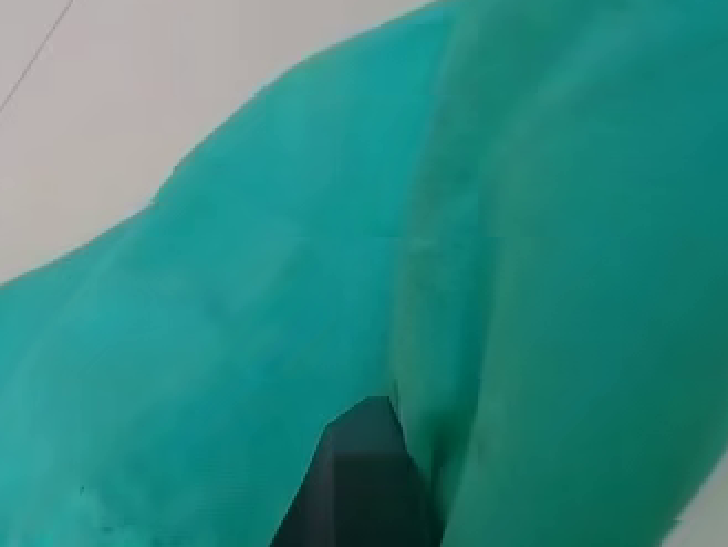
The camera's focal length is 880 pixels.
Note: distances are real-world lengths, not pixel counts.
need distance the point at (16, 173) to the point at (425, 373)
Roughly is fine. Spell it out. twenty-one centimetres
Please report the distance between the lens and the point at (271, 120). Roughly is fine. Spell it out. nineteen centimetres
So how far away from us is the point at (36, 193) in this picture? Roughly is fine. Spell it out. twenty-five centimetres
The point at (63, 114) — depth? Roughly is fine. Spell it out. twenty-seven centimetres
